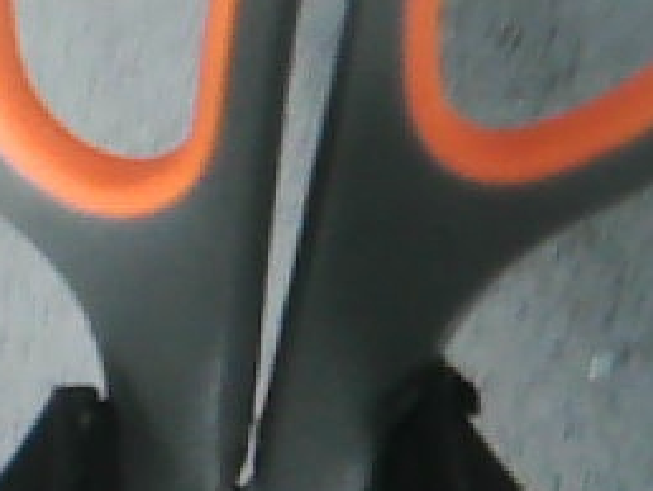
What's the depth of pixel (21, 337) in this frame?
About 36.3 cm.
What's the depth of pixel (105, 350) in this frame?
About 11.9 cm.
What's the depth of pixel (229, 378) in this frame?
About 12.0 cm.
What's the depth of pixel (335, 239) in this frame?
About 11.3 cm.
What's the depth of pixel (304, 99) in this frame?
About 31.7 cm.
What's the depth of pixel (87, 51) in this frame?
About 34.4 cm.
